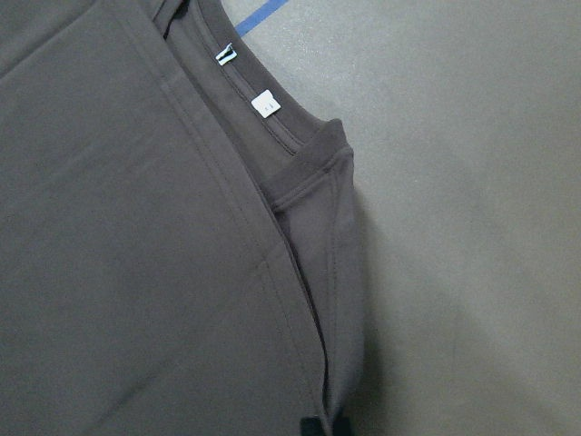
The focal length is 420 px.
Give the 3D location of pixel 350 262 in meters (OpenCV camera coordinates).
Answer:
(0.030, 0.024, 0.213)

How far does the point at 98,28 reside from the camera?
310 mm

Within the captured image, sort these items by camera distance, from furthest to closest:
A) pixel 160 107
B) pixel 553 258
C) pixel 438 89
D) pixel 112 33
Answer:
pixel 112 33, pixel 160 107, pixel 438 89, pixel 553 258

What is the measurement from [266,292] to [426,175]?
0.358 ft

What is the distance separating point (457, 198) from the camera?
22.3 cm

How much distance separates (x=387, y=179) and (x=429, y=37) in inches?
3.62

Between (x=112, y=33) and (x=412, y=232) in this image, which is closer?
(x=412, y=232)

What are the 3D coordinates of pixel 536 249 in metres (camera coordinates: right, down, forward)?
(0.122, 0.016, 0.208)

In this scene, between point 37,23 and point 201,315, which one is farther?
point 37,23

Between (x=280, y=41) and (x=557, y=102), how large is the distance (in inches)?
6.56

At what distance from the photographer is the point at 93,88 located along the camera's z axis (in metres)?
0.301

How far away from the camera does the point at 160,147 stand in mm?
278

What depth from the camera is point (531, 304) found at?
20.2 centimetres

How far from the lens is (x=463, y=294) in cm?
21.1

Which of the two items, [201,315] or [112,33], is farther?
[112,33]

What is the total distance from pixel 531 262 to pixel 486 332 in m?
0.042

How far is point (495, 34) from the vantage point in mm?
241

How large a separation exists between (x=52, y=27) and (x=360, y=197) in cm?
27.0

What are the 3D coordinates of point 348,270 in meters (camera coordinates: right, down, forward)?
(0.029, 0.027, 0.213)

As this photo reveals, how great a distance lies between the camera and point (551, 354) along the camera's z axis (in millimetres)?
195

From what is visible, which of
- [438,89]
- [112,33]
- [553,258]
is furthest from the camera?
[112,33]

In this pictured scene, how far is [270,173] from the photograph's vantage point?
0.818ft

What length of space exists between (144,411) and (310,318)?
0.111m
